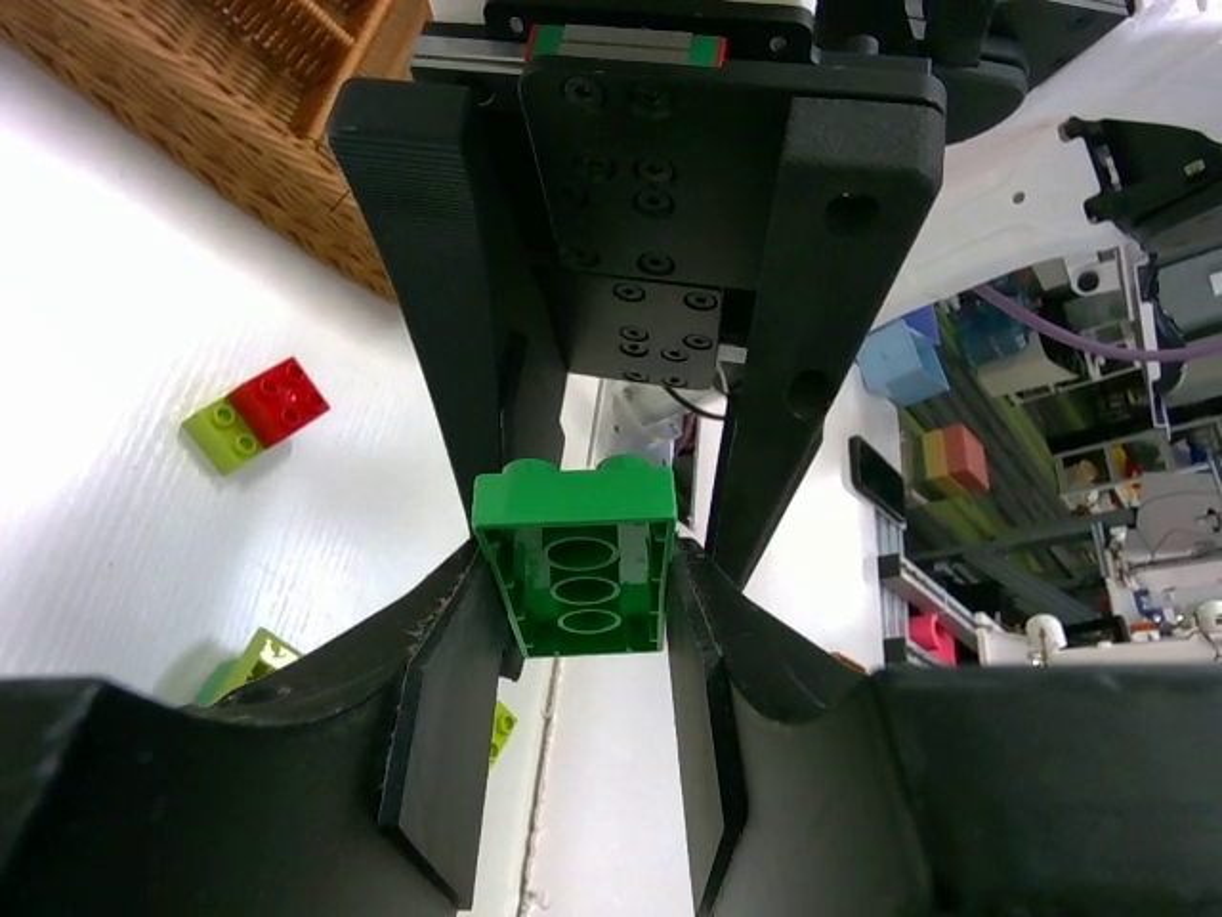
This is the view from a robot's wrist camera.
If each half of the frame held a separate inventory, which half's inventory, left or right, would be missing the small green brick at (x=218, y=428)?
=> Right
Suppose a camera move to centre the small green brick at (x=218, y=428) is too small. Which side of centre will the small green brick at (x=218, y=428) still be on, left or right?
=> Left
